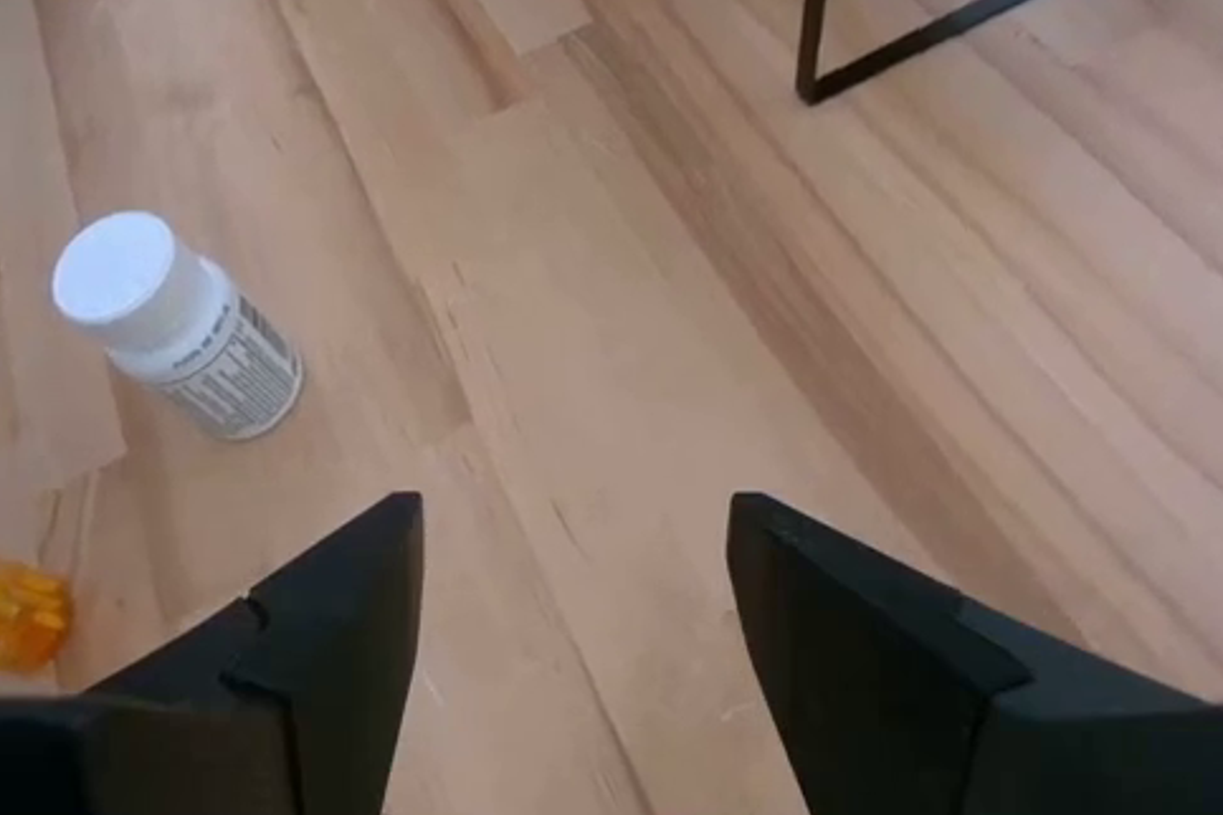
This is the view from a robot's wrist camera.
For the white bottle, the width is 47 millimetres.
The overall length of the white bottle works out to 99 millimetres.
